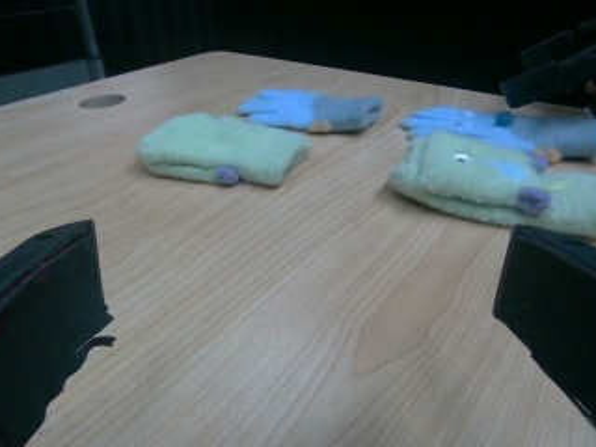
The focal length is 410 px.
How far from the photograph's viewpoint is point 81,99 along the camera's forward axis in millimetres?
435

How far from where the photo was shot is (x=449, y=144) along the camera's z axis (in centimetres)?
26.9

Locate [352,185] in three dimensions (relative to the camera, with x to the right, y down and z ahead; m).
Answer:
(0.036, -0.025, 0.271)

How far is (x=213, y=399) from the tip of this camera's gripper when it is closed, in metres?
0.068

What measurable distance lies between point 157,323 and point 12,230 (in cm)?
12.7

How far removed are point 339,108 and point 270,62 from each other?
10.11 inches

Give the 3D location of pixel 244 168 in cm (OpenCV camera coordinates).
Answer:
(-3.5, -3.6, 26.5)

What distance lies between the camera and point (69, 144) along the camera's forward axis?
1.078 ft

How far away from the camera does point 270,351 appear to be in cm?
15.9

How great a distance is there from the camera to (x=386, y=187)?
271 mm

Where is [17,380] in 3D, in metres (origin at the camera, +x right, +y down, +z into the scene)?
(-0.043, 0.024, 0.057)

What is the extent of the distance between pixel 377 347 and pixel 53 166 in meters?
0.270

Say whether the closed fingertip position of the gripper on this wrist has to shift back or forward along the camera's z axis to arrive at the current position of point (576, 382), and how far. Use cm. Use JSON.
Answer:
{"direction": "back", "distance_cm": 3.5}

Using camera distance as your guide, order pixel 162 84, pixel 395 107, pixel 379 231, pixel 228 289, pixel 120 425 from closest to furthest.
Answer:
1. pixel 120 425
2. pixel 228 289
3. pixel 379 231
4. pixel 395 107
5. pixel 162 84

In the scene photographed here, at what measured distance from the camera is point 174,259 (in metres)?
0.204

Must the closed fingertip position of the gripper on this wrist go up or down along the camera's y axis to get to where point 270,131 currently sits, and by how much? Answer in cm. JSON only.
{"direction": "up", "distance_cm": 7.6}

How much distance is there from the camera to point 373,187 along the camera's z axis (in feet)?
0.886

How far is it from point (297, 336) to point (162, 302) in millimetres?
63

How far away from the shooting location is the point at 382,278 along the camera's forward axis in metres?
0.196

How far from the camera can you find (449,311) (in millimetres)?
180

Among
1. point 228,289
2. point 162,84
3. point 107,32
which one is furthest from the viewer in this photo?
point 107,32

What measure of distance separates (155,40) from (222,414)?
182.5 cm

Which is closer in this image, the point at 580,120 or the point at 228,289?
the point at 228,289

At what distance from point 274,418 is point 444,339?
7.5 cm

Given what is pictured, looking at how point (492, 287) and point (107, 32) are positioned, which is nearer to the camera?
point (492, 287)

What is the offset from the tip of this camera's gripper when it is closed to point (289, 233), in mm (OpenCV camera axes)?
(-4, -2, 111)

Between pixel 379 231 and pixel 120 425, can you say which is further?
pixel 379 231
